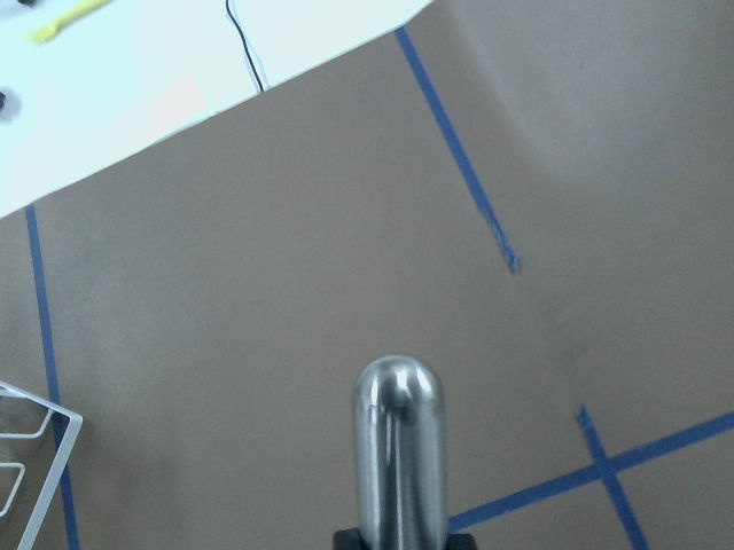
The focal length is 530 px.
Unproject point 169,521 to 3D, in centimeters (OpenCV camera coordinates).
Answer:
(-15.3, 18.8, 41.1)

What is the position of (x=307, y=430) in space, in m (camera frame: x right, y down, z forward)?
(-0.046, 0.116, 0.407)

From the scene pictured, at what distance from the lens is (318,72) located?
1.641 feet

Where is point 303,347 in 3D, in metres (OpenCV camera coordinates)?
(-0.051, 0.056, 0.427)

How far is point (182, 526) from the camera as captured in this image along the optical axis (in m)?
0.407

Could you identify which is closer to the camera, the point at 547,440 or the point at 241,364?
the point at 547,440

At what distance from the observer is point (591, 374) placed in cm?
37.4

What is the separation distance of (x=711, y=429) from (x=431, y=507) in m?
0.303

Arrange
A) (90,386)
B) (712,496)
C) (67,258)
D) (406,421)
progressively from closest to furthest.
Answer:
(406,421) → (712,496) → (90,386) → (67,258)

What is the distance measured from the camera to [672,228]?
390 millimetres

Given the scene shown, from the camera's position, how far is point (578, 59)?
44.4 cm

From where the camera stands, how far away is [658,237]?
39.0 cm

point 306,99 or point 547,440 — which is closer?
point 547,440

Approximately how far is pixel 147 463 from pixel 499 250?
328 millimetres

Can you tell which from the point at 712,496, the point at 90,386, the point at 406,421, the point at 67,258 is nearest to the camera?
the point at 406,421

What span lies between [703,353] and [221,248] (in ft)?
1.251

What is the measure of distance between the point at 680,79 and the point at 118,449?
1.775 feet

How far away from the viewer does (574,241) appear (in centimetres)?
40.4

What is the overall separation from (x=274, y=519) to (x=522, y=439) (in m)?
0.190

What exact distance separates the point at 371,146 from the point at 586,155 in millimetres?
177

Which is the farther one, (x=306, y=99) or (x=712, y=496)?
(x=306, y=99)

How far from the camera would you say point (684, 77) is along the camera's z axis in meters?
0.419

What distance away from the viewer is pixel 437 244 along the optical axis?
16.81 inches
